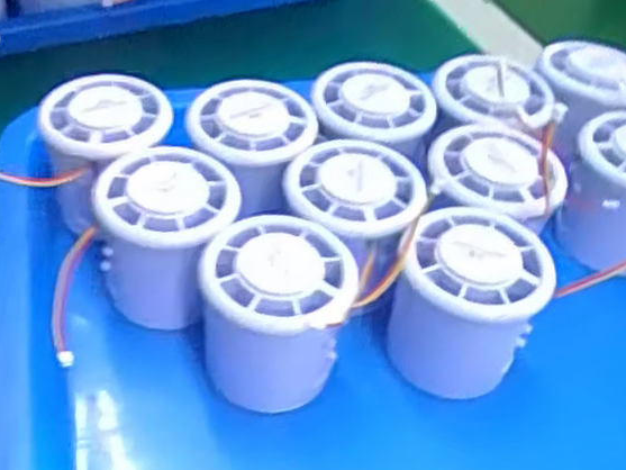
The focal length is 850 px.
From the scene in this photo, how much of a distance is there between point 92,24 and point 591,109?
267 millimetres

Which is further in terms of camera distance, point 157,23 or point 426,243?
point 157,23

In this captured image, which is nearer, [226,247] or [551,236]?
[226,247]

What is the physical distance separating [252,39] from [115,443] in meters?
0.288

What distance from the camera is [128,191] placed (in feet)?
1.077

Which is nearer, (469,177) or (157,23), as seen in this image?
(469,177)

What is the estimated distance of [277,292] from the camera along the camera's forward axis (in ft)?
0.973

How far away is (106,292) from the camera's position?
14.13 inches

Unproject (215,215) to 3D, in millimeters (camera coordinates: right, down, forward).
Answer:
(-37, -7, 322)

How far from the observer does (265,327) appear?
0.290 metres

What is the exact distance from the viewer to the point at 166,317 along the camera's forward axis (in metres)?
0.343

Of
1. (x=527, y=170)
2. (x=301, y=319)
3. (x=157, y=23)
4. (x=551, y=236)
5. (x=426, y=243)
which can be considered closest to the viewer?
(x=301, y=319)

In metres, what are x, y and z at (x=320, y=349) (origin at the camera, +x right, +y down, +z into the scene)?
(0.003, 0.043, 0.321)

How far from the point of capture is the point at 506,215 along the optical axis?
33.8cm

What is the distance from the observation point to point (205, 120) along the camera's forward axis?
0.363 meters

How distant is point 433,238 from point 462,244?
1.1 centimetres

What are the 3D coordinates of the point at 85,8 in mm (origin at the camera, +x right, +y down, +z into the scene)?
(-127, -127, 469)

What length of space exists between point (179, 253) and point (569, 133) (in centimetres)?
18.8

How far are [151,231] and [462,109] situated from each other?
0.157 metres

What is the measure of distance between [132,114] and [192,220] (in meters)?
0.067

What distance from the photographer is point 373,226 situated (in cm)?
32.9

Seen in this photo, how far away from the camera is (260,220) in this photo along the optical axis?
32.0 centimetres

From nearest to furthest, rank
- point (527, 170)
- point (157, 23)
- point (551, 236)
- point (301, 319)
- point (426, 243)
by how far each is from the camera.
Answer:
1. point (301, 319)
2. point (426, 243)
3. point (527, 170)
4. point (551, 236)
5. point (157, 23)
